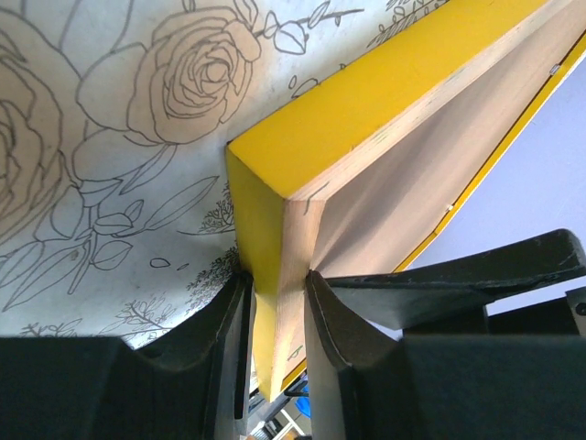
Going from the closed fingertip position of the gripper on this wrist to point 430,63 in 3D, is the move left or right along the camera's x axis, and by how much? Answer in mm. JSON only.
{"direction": "right", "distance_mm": 42}

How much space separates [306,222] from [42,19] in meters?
0.067

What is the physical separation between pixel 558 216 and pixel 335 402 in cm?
76.9

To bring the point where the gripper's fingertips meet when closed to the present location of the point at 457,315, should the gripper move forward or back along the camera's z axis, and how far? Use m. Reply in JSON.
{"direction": "forward", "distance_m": 0.055}

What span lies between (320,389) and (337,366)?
0.029 m

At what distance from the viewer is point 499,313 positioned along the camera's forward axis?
209 mm

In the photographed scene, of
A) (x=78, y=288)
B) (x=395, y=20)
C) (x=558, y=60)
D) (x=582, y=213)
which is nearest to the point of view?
(x=78, y=288)

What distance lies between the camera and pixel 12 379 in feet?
0.101

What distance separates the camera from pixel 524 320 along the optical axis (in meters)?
0.198

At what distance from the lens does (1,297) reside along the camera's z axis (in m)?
0.068

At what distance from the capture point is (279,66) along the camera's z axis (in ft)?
0.268

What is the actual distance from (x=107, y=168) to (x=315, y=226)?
5.5cm

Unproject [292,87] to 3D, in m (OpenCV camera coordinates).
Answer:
(0.000, -0.030, 0.090)

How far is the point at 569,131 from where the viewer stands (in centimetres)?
64.4

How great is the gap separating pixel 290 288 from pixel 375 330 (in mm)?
49

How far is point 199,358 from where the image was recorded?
0.063 m

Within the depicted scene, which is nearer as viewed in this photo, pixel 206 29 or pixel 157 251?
pixel 206 29

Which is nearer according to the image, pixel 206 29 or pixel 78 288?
pixel 206 29

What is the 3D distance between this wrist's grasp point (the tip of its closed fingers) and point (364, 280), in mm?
52

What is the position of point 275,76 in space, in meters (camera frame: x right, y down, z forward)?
(-0.004, -0.030, 0.083)

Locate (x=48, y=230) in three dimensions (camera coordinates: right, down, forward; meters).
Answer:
(-0.042, 0.002, 0.066)

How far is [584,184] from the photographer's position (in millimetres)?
652

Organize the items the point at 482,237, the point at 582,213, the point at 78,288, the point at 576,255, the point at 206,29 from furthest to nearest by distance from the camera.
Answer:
the point at 482,237 > the point at 582,213 > the point at 576,255 > the point at 78,288 > the point at 206,29

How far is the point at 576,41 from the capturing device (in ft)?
1.007

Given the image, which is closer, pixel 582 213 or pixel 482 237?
pixel 582 213

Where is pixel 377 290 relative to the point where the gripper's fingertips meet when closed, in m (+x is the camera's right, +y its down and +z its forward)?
(0.045, 0.012, 0.032)

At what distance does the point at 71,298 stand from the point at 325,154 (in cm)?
6.3
